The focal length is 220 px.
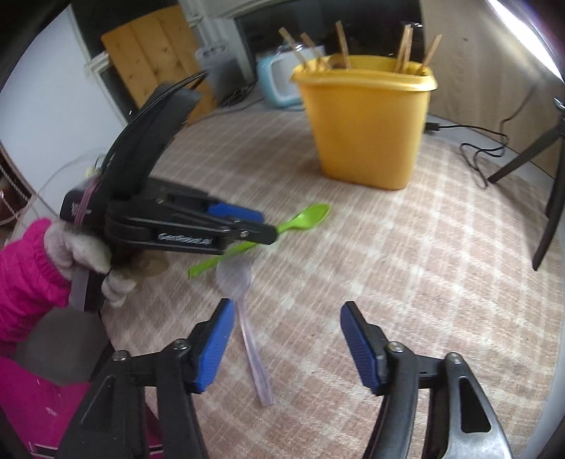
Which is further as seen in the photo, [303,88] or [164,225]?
[303,88]

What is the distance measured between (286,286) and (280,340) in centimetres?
5.1

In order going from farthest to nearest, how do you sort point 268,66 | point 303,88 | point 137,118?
point 268,66
point 303,88
point 137,118

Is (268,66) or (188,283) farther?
(268,66)

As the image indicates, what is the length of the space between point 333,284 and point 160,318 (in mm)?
196

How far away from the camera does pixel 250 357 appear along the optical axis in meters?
0.17

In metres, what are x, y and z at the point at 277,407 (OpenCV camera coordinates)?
(-0.006, 0.132, 0.142)

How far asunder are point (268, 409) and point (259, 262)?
144 mm

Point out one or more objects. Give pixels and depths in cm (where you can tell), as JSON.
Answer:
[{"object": "black cable", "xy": [484, 148]}, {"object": "pink sleeve", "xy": [21, 282]}, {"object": "clear purplish spoon", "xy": [235, 275]}, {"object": "yellow container", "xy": [367, 124], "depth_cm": 17.2}, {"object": "green spoon", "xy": [311, 215], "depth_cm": 23.4}]

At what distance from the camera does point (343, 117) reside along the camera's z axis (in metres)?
0.18

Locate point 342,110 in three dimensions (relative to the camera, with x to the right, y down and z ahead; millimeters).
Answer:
(55, -127, 171)

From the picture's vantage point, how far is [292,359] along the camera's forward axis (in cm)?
16.3

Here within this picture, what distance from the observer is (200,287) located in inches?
8.83

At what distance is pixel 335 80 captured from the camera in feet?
0.47

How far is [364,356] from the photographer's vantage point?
0.07 meters

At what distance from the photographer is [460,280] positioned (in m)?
0.16

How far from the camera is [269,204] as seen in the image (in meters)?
0.27

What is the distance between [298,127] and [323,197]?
0.664 feet
